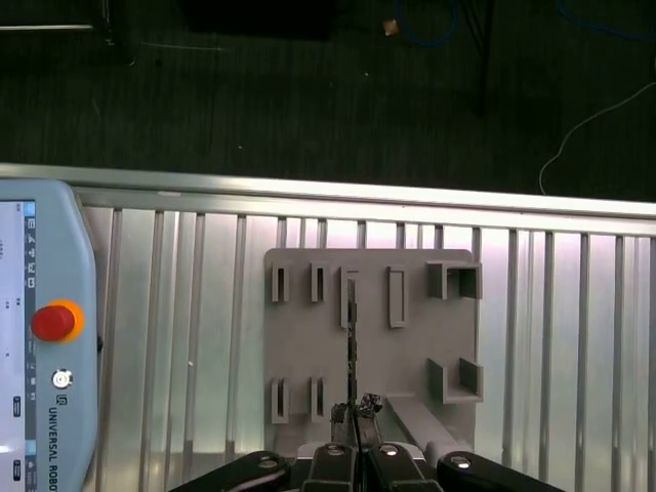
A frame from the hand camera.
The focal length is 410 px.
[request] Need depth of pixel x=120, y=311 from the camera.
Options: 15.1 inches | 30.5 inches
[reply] 15.1 inches
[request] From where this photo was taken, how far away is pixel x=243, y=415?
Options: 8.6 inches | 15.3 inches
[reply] 15.3 inches
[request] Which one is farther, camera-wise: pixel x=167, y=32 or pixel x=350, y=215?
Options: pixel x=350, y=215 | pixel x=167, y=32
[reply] pixel x=167, y=32
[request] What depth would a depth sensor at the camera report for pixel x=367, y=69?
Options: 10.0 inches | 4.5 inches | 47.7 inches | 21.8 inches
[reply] 47.7 inches
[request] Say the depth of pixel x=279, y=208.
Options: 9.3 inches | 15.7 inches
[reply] 15.7 inches
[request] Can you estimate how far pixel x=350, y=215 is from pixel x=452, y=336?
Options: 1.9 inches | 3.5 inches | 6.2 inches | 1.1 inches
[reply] 6.2 inches
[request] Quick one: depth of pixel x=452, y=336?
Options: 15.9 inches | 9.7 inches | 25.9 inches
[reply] 15.9 inches
